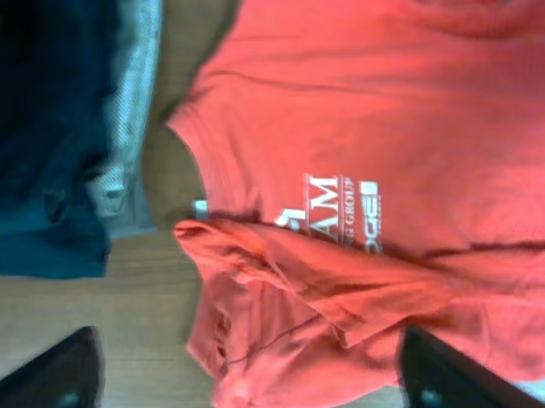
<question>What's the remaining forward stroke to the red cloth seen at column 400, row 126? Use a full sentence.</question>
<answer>The remaining forward travel before the fingers are even with the red cloth seen at column 400, row 126 is 26.3 centimetres.</answer>
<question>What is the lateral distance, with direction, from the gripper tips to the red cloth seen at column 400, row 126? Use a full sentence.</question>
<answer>The off-center distance of the red cloth seen at column 400, row 126 from the gripper centerline is 13.1 centimetres right.</answer>
